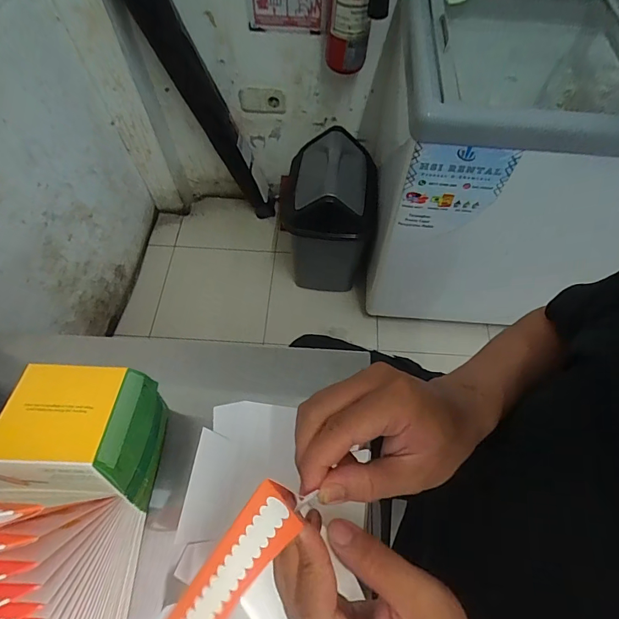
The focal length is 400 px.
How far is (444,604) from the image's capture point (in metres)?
0.225

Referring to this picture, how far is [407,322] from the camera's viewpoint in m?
1.434

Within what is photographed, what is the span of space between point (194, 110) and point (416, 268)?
821 mm

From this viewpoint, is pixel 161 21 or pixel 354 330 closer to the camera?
pixel 161 21

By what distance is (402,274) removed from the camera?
1.158m

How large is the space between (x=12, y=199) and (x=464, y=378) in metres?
1.058

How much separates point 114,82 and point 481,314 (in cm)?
130.2

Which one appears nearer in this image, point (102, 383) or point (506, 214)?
point (102, 383)

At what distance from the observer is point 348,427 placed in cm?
24.2

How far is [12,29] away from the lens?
87.8cm

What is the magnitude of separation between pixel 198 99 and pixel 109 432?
1.131 meters

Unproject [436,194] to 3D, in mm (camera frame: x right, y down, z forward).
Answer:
(288, -258, 902)

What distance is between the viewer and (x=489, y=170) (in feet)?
2.718

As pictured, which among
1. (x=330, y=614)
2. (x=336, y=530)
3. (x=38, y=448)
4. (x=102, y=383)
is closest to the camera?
(x=330, y=614)

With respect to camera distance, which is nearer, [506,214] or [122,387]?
[122,387]

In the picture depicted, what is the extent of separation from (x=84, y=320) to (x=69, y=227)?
277 millimetres

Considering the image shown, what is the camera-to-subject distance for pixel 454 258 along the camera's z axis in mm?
1087

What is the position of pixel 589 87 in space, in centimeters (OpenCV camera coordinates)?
(73.0, -57.7, 103.9)

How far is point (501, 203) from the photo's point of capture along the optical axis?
0.909 meters

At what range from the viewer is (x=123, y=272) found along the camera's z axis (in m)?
1.404

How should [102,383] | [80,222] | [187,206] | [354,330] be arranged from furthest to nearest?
[187,206] → [354,330] → [80,222] → [102,383]

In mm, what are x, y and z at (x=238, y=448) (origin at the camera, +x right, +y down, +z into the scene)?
(-75, 149, 422)

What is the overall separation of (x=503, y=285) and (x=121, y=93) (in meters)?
1.254
